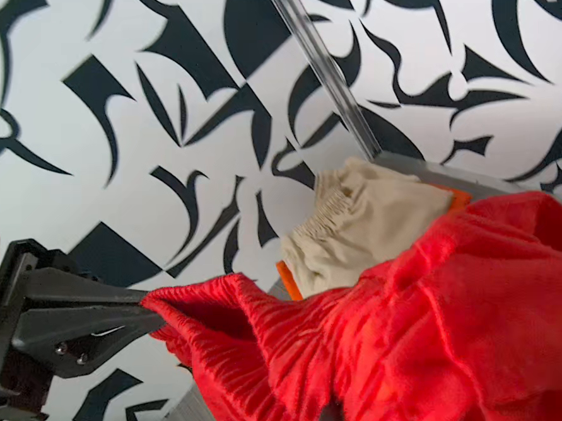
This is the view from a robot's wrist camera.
### Please report the distance between the lens and pixel (169, 210). I need it in m. Just the number.
0.807

### Can you measure pixel (9, 40) to pixel (40, 63) (m)? Just the number.
0.038

### What's the range from the camera to pixel (40, 63) (m)? Just the number.
0.672

### Pixel (161, 219) further away than pixel (508, 40)?
yes

### Need the farther of pixel (74, 20) and pixel (281, 210) from the camera.
pixel (281, 210)

### depth from camera for pixel (9, 40)
I need it in m. Just the number.
0.651

### Estimate the real-world distance between pixel (74, 20) and pixel (508, 40). I need it in m. Just the number.
0.595

### If I drew a straight line from pixel (169, 210) to pixel (161, 219), how long would it be (m)? Just the number.
0.019

